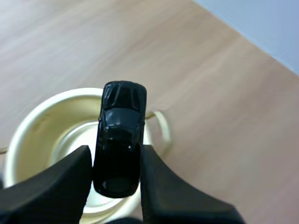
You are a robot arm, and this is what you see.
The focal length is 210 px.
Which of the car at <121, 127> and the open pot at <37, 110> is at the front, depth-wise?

car

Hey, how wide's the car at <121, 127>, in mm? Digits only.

25

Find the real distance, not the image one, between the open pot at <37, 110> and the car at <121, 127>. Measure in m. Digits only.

0.189

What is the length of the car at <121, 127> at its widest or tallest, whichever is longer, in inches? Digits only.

2.6

